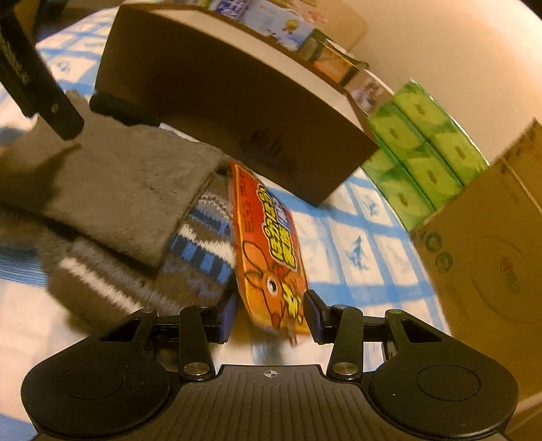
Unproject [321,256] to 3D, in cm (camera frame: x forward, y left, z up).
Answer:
(26.4, -5.4, -2.3)

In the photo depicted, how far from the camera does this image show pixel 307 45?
0.637 m

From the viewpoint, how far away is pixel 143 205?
4.67 inches

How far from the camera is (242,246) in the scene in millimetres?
151

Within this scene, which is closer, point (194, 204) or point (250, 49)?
point (194, 204)

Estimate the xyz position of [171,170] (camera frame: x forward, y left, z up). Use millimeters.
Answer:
(146, 62, 39)

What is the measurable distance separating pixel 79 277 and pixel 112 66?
0.258 m

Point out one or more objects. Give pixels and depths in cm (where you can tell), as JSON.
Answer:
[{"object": "orange snack packet", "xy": [268, 244]}, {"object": "box", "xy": [220, 102], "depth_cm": 23.2}, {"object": "grey towel", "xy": [112, 190]}]

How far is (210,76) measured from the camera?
0.694 feet

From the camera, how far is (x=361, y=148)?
0.829ft

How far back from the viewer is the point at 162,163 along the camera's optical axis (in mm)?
147

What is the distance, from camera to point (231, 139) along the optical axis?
0.865 ft

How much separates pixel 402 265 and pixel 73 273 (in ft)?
1.365

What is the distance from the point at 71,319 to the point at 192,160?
0.129 m

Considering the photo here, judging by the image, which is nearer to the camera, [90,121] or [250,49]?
[90,121]

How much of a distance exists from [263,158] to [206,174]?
129mm

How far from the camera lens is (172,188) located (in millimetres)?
137

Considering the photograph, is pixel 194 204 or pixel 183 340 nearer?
pixel 183 340
